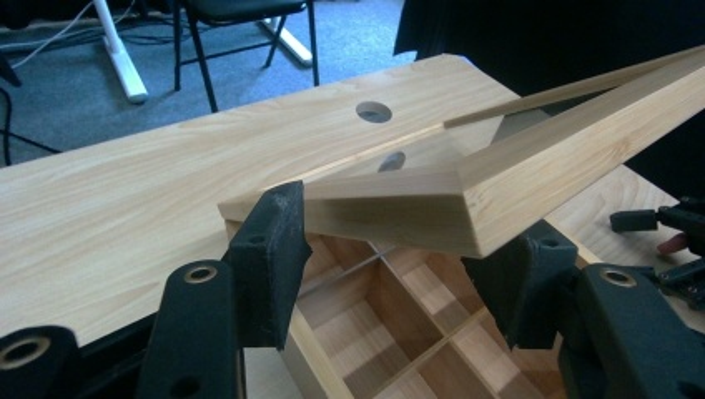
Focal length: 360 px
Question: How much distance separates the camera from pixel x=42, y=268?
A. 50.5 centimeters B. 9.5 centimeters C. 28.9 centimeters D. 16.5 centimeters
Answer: C.

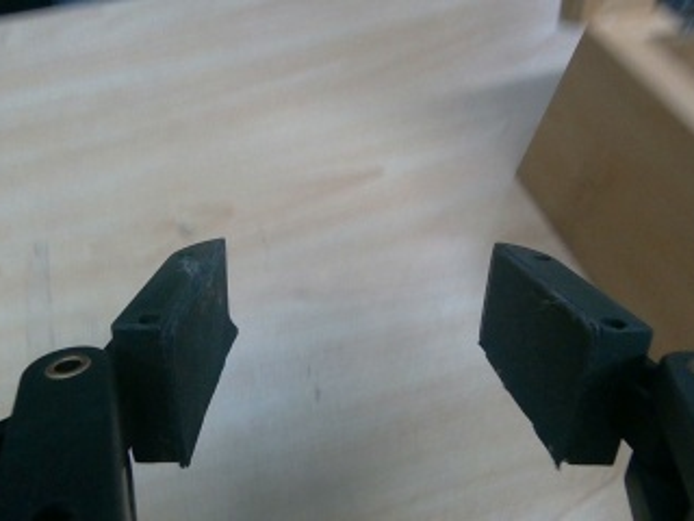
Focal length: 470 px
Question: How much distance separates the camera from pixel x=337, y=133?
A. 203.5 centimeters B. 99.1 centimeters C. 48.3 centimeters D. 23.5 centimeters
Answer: D.

